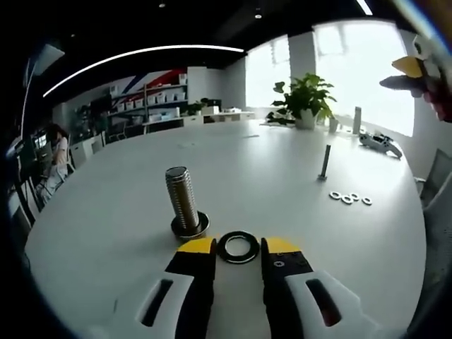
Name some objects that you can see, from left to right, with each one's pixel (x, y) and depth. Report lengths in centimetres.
gray chair: [119, 135]; 353.0 cm
large metal bolt: [188, 223]; 11.3 cm
green potted plant: [194, 109]; 299.1 cm
green potted plant: [306, 99]; 67.2 cm
thin metal bolt: [322, 176]; 21.7 cm
small metal washer: [335, 195]; 17.4 cm
small metal washer: [347, 199]; 16.2 cm

